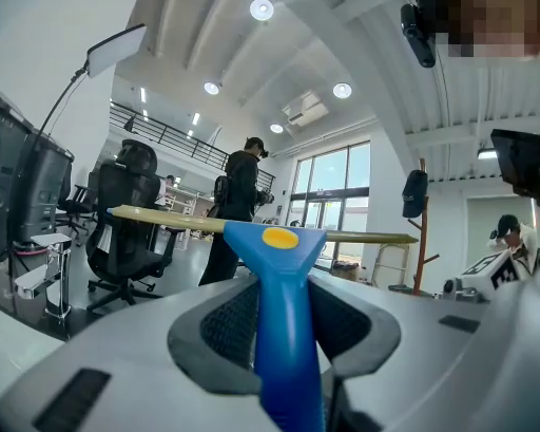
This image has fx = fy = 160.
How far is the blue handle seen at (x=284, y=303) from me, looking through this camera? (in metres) 0.088 m
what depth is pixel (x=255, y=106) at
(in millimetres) 5736 mm
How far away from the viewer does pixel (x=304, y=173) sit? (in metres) 6.371 m
